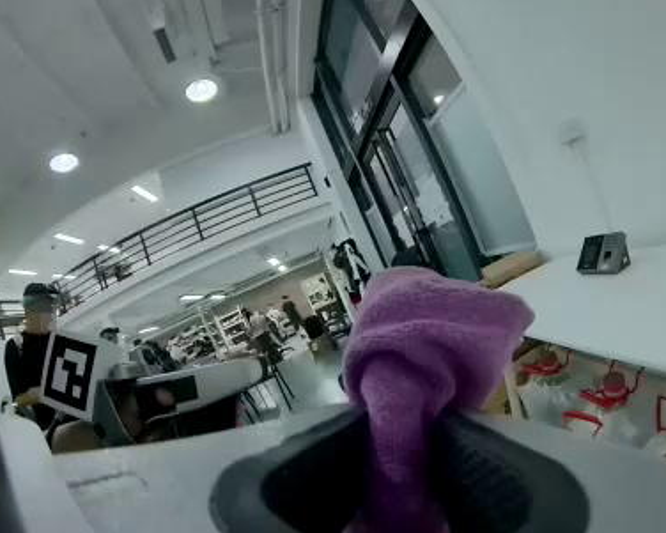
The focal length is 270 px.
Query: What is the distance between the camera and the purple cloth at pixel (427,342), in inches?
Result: 3.6 inches, roughly.
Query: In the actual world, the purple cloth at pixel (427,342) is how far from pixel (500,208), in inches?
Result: Estimated: 77.5 inches.
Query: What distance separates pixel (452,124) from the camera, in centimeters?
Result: The camera is 177.5 centimeters from pixel (452,124).
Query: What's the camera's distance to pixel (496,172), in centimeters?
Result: Approximately 153.2 centimeters.
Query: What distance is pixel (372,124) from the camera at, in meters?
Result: 2.822 meters.
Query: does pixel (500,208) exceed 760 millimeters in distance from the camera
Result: Yep.
